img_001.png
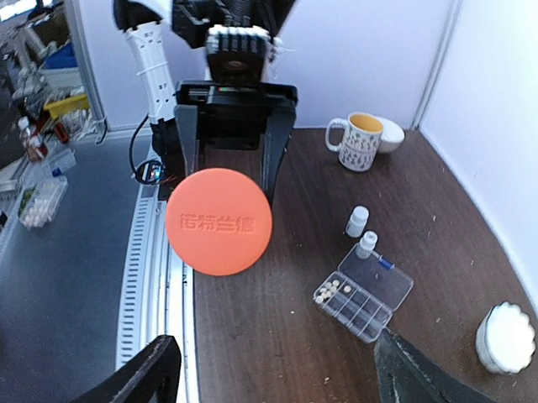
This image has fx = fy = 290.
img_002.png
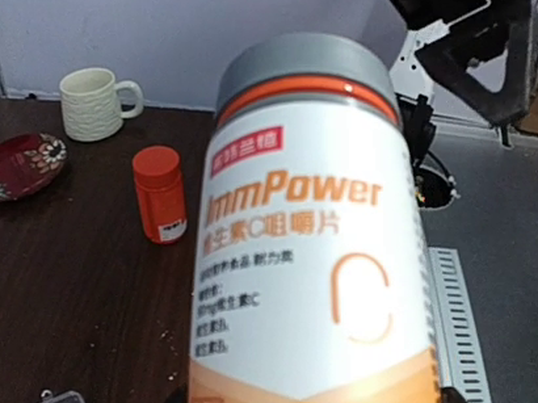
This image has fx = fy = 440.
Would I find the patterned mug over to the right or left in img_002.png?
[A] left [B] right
A
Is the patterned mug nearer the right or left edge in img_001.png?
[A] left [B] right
B
